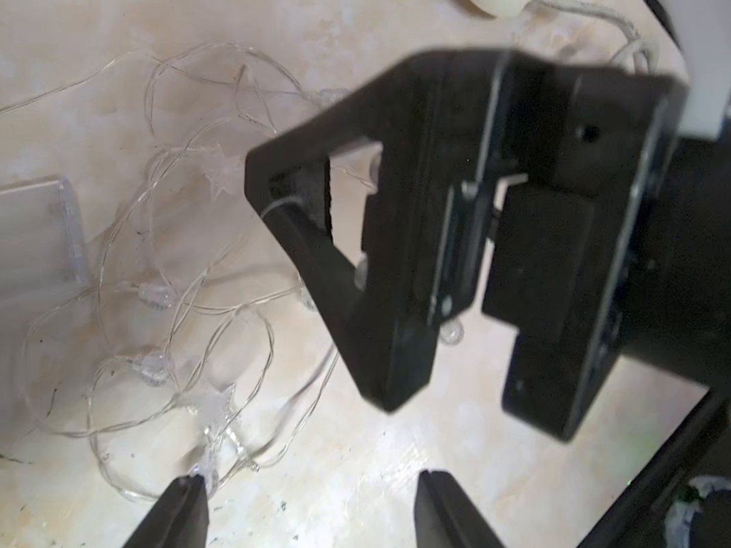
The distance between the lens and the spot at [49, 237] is 20.9 cm.
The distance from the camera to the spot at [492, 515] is 27.6 cm.
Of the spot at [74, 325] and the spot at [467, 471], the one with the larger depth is the spot at [467, 471].
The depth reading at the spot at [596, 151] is 8.6 cm.
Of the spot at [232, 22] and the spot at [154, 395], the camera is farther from the spot at [232, 22].
